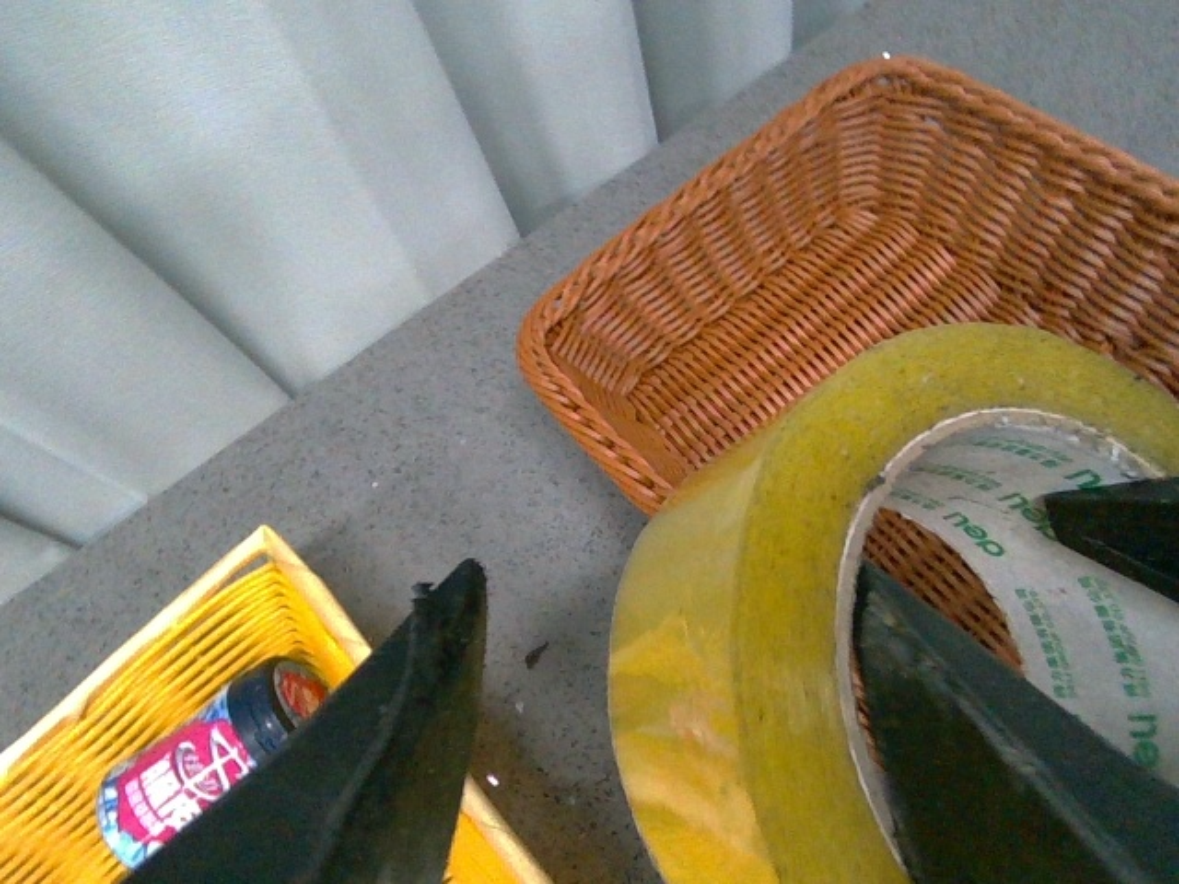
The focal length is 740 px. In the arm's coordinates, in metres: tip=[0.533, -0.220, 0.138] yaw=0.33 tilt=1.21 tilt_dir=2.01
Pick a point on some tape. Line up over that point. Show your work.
Tape: at (739, 741)
Where the gripper would land: (663, 586)
Error right in the picture ≈ 0.008 m
Error up in the picture ≈ -0.023 m
Picture right, in the arm's axes = (cos(yaw), sin(yaw)) = (cos(0.33), sin(0.33)) = (0.946, 0.324)
Picture up, in the arm's axes = (-sin(yaw), cos(yaw)) = (-0.324, 0.946)
Move = error right × picture right + error up × picture up = 0.008 × (0.946, 0.324) + (-0.023) × (-0.324, 0.946) = (0.015, -0.019) m
Goal = tip + move = (0.533, -0.220) + (0.015, -0.019) = (0.548, -0.239) m
Distance to move = √(0.015² + (-0.019)²) = 0.024 m
Lined up before moving (within 0.02 m)? 0.024 ≥ 0.02, so no
